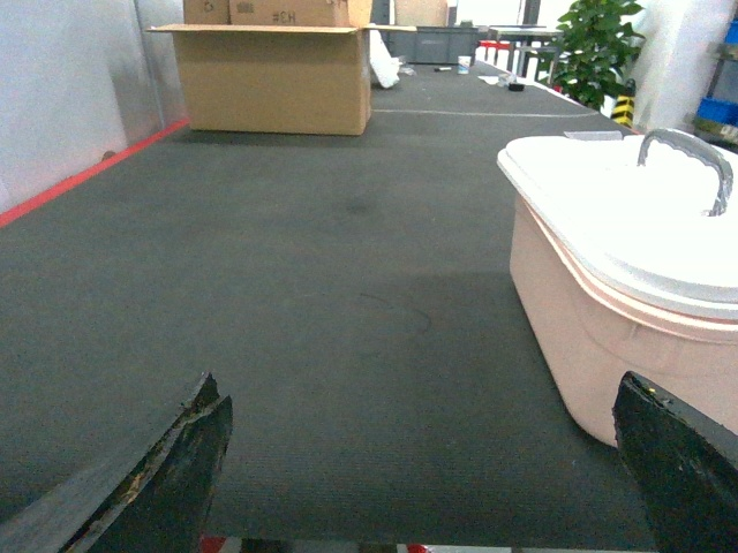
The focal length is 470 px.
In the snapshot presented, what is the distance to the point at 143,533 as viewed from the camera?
7.0 cm

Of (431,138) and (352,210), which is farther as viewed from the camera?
(431,138)

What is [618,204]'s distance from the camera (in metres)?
0.340

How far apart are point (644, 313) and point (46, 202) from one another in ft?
2.939

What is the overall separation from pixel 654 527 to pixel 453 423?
0.958ft

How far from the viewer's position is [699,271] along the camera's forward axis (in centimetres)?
25.6

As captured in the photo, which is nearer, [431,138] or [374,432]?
[374,432]

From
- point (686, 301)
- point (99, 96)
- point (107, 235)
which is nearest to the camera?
point (686, 301)

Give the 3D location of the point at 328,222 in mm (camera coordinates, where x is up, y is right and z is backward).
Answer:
(98, -78, -720)

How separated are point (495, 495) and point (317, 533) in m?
0.128

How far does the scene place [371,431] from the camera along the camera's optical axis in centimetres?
36.6

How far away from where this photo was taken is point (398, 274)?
58.0 cm

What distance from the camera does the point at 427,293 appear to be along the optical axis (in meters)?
0.541

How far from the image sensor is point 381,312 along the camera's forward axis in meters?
0.506

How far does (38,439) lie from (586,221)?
0.438m

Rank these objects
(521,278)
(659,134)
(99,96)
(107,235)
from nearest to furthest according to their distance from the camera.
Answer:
1. (659,134)
2. (521,278)
3. (107,235)
4. (99,96)

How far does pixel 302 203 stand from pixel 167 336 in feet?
1.261

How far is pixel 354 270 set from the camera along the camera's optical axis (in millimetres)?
588

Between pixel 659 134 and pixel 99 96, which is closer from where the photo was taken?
pixel 659 134

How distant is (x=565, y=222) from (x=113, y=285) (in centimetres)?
50.2

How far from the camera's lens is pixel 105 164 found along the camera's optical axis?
0.977 metres

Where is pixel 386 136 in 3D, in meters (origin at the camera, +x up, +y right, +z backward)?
(0.390, 0.022, -1.208)

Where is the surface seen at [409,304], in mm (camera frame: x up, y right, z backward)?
(-21, 35, -520)
